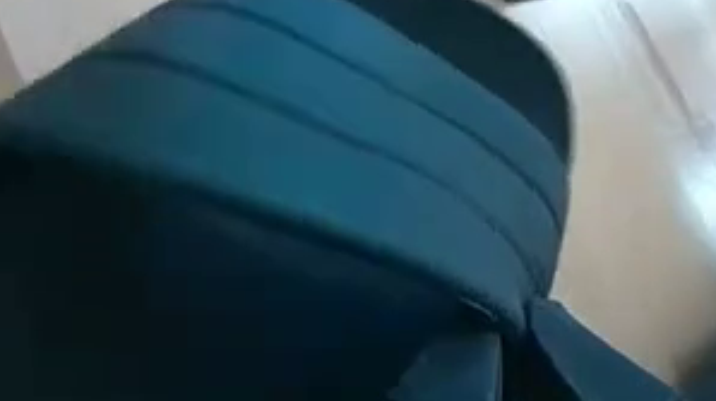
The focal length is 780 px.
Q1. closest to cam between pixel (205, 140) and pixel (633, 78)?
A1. pixel (205, 140)

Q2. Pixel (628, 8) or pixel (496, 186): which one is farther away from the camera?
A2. pixel (628, 8)

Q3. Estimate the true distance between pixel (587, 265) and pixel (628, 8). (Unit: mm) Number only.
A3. 104

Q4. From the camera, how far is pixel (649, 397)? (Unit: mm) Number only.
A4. 73

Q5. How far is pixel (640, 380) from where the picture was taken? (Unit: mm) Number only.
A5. 77

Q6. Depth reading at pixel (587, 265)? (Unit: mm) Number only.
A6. 220

